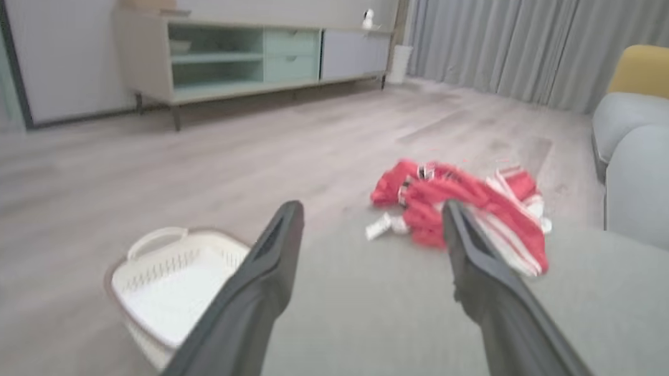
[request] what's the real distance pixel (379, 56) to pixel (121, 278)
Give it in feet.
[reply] Approximately 8.7 ft
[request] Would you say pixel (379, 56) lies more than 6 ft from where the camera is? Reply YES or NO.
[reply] YES
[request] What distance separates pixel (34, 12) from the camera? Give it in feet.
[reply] Approximately 4.8 ft
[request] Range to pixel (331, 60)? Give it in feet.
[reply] Approximately 7.8 ft
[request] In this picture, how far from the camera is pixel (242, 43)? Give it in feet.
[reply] Approximately 6.6 ft
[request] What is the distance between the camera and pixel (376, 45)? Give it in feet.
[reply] Approximately 9.0 ft
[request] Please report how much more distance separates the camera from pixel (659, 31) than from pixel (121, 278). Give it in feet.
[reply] Approximately 6.3 ft
